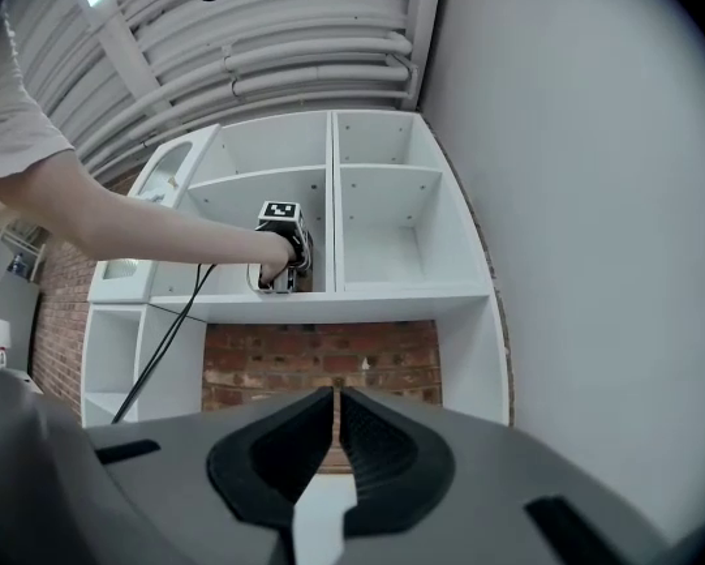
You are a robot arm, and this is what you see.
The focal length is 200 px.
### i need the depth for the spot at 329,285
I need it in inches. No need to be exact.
13 inches.

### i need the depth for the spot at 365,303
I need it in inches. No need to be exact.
14 inches.

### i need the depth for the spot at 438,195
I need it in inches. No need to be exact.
19 inches.

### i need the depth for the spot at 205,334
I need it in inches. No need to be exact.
19 inches.

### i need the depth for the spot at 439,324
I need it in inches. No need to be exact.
21 inches.

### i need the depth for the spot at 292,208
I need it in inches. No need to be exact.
12 inches.

